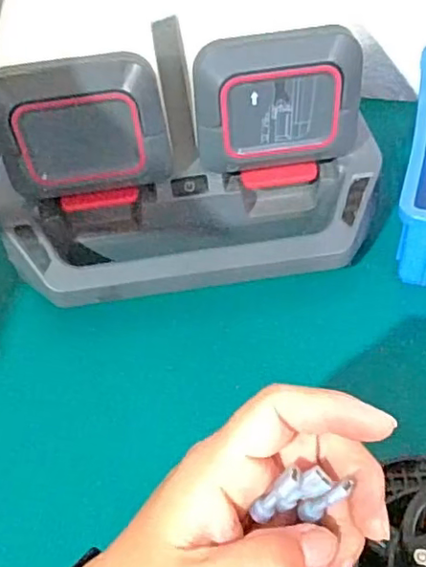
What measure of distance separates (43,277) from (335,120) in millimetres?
227

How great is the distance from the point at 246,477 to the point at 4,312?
0.31 m

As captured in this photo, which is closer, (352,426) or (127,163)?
(352,426)

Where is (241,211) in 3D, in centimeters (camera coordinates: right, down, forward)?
(2.2, -5.4, 45.9)

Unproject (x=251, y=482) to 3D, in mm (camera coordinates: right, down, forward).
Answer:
(14, 70, 208)

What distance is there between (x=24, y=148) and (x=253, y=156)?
152mm

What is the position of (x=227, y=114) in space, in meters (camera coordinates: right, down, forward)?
(0.009, -0.110, 0.397)

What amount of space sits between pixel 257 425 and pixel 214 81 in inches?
9.82

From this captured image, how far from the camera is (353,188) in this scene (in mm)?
435

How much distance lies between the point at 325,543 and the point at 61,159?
0.985ft

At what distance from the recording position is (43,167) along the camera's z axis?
0.41 meters

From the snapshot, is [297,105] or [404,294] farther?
[404,294]

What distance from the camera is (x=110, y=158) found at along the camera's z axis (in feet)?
1.34

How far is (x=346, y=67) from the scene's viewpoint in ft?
1.28

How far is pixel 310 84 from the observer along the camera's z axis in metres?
0.39

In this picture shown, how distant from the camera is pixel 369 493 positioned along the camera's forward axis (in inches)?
8.12

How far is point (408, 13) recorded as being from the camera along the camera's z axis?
0.82m

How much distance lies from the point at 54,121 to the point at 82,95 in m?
0.03

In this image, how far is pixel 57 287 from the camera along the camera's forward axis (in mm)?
426

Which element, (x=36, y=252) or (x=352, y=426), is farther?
(x=36, y=252)

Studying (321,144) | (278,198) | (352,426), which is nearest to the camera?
(352,426)

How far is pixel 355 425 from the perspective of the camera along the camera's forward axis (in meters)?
0.20

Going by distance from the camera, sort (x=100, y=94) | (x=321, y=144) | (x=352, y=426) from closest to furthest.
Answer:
(x=352, y=426), (x=100, y=94), (x=321, y=144)
